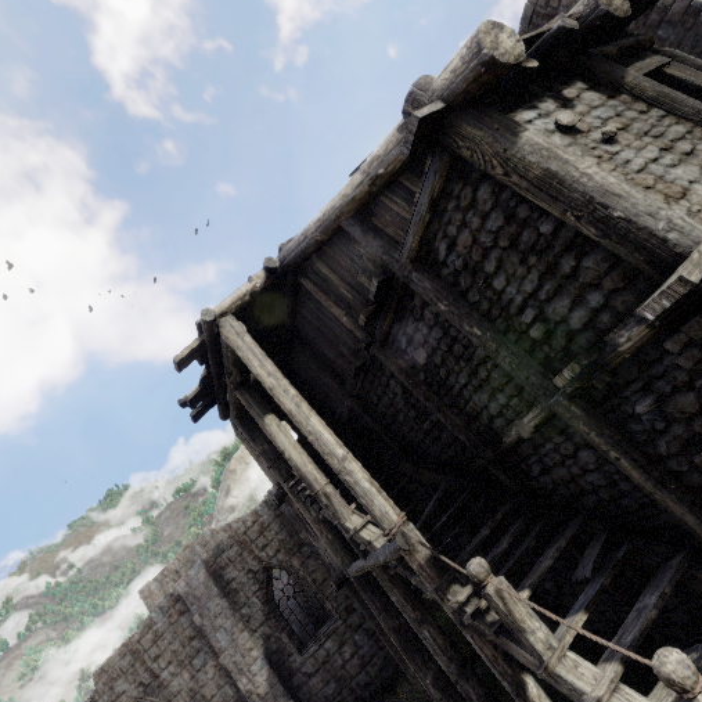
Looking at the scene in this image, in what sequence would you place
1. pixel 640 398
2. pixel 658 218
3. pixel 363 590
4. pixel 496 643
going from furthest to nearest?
pixel 363 590 → pixel 496 643 → pixel 640 398 → pixel 658 218

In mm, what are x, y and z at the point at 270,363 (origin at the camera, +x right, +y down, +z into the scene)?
(-1563, 206, 8539)

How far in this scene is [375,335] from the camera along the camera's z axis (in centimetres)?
857

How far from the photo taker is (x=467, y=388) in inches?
296

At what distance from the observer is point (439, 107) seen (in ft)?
15.4

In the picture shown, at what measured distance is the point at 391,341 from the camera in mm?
8540

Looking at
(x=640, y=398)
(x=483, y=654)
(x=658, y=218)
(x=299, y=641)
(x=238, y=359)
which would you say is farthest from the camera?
(x=299, y=641)

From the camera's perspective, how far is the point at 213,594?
17.2m

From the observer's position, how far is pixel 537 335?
18.5 feet

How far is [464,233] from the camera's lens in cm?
575

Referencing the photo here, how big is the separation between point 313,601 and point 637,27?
26858mm

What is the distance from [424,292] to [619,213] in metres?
3.01

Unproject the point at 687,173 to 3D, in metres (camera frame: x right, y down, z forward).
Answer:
(3.50, -1.87, 4.67)

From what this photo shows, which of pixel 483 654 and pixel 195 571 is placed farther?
pixel 195 571

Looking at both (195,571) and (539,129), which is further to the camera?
(195,571)

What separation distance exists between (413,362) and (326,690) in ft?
46.3

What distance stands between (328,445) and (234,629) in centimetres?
1300

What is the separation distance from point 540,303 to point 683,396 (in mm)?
1672

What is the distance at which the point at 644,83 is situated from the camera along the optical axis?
5.63m

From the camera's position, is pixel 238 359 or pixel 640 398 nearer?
pixel 640 398

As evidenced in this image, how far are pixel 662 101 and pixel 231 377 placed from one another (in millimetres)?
8954

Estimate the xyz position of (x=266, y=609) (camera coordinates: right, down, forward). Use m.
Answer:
(-3.19, 9.58, 17.08)

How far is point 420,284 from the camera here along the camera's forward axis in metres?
6.74
